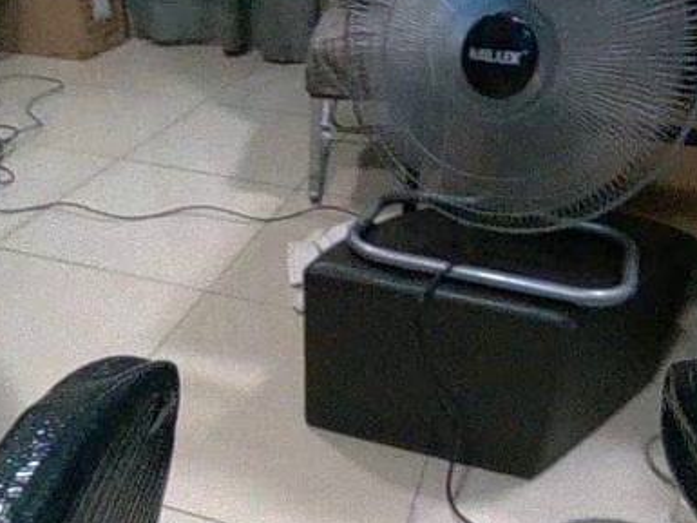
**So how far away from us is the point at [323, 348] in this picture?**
~1.058 meters.

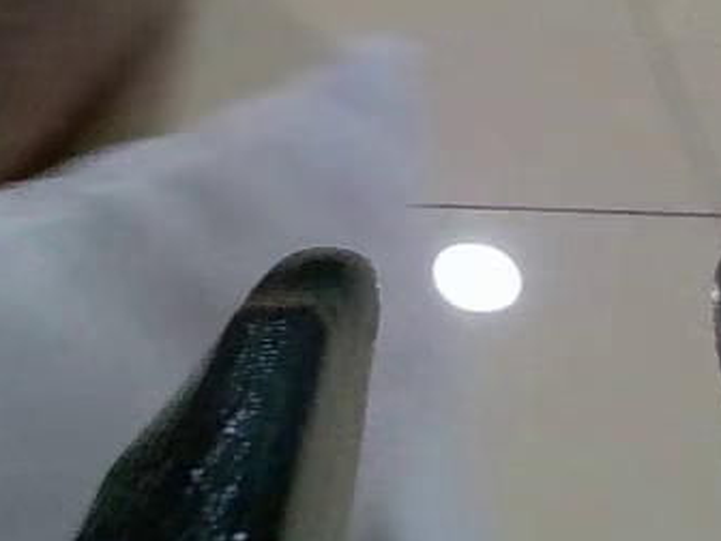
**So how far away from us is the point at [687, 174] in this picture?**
~0.723 meters.

